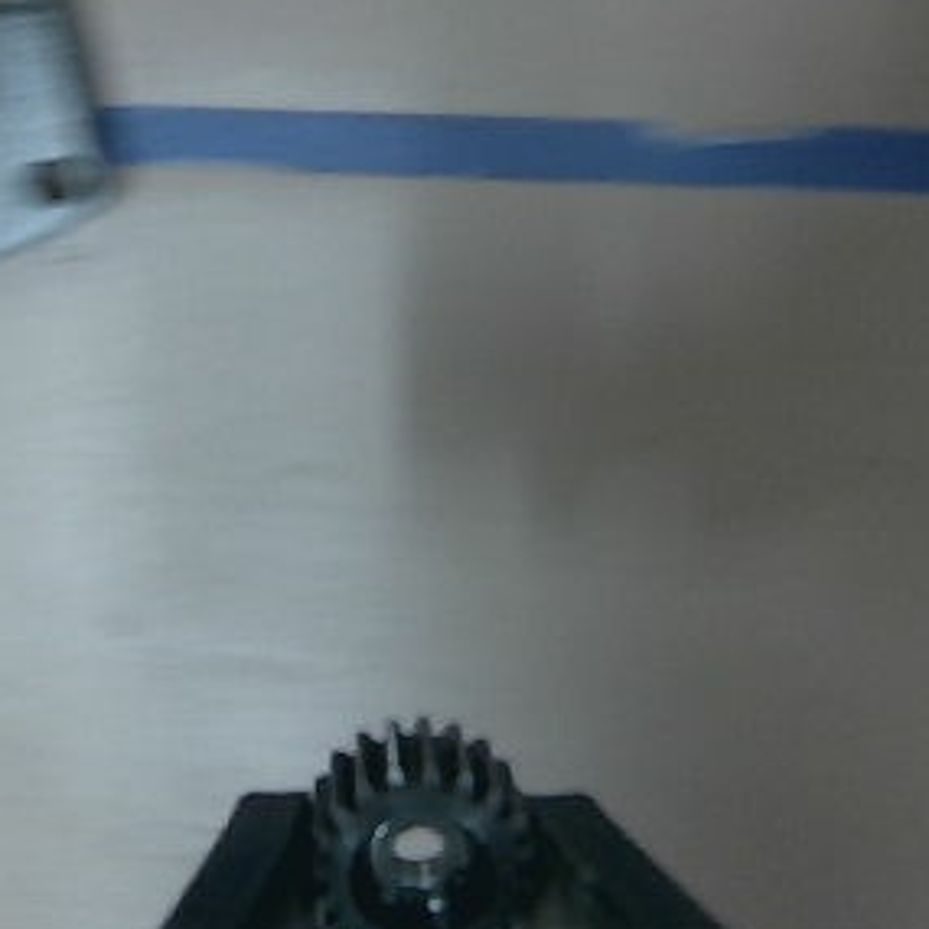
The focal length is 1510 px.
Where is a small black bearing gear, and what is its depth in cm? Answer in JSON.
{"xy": [422, 810], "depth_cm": 14.8}
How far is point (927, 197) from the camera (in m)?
0.232
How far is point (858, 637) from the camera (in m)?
0.247
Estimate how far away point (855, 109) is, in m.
0.231
